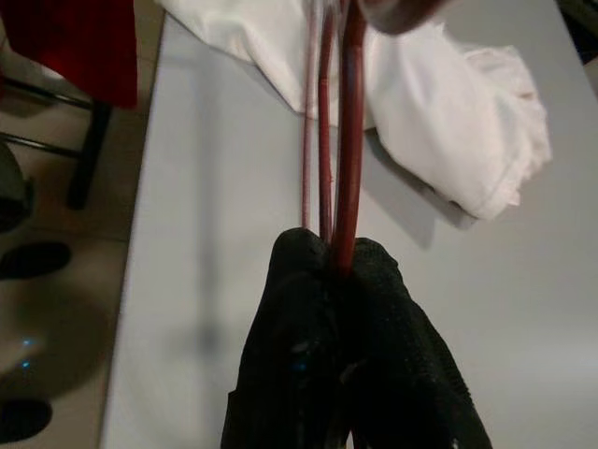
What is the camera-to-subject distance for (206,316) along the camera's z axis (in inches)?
6.36

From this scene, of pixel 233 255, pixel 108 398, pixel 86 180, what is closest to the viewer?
pixel 108 398

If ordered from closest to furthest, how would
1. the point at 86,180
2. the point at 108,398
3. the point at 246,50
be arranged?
1. the point at 108,398
2. the point at 246,50
3. the point at 86,180

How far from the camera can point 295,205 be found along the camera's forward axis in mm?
201

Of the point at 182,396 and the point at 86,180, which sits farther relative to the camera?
the point at 86,180

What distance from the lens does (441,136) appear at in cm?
23.6

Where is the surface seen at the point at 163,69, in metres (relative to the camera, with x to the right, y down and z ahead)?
(-0.070, -0.080, 0.194)

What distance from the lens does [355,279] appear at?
0.072 m

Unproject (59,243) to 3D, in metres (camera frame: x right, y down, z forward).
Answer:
(-0.511, 0.040, 0.808)

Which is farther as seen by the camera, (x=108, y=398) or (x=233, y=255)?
(x=233, y=255)

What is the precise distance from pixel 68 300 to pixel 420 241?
2.633ft

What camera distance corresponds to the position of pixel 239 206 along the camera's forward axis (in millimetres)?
185

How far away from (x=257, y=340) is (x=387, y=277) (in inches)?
1.06

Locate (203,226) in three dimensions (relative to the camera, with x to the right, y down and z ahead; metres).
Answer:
(-0.044, 0.001, 0.173)

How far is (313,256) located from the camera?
0.074 meters

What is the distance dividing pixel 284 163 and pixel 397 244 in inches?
3.26

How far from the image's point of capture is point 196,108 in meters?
0.194

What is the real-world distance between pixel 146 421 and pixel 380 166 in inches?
7.42

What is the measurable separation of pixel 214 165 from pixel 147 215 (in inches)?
1.66

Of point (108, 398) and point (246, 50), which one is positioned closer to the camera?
point (108, 398)

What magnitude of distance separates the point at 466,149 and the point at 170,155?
17.8 centimetres

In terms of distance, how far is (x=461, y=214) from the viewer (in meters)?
0.264

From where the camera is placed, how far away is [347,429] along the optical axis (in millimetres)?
62
